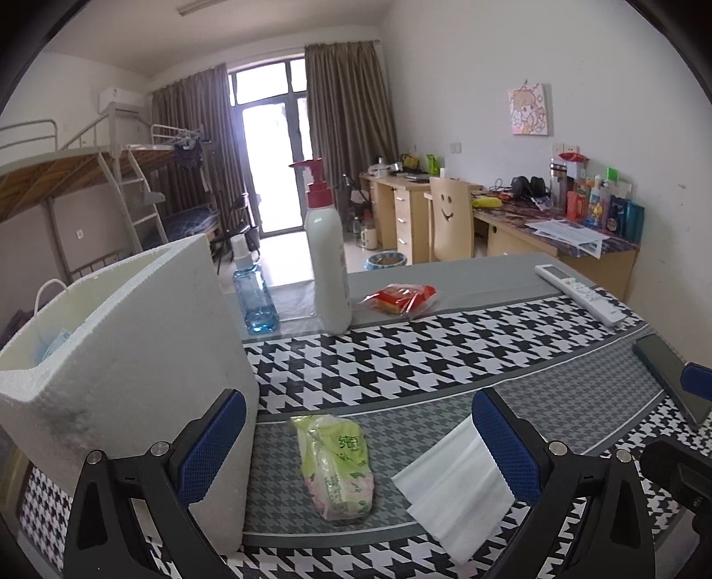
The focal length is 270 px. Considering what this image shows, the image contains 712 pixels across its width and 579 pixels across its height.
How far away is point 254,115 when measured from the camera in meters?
2.84

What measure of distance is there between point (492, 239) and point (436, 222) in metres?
0.41

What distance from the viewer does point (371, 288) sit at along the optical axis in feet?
1.36

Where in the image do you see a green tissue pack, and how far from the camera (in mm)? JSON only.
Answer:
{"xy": [336, 468], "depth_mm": 151}

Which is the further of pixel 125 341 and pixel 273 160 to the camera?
pixel 273 160

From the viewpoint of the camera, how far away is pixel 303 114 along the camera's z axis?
2959 mm

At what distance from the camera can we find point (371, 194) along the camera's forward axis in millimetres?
2771

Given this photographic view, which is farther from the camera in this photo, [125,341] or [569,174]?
[569,174]

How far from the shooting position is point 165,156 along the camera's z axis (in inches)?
80.13

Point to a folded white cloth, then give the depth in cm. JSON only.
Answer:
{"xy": [459, 486], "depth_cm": 14.7}

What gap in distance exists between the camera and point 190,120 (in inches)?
97.88

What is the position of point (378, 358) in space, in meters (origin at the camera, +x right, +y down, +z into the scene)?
(0.021, 0.050, 0.282)

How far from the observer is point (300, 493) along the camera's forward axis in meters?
0.16

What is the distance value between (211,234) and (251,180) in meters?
0.96

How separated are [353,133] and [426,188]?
214.6 cm

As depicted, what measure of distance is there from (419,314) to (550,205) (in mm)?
1046

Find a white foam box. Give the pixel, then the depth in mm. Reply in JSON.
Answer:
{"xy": [134, 356], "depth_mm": 81}

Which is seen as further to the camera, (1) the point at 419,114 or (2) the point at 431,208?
(1) the point at 419,114

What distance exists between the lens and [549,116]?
0.83m

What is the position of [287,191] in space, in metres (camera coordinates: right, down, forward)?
(-0.984, -1.650, 3.475)
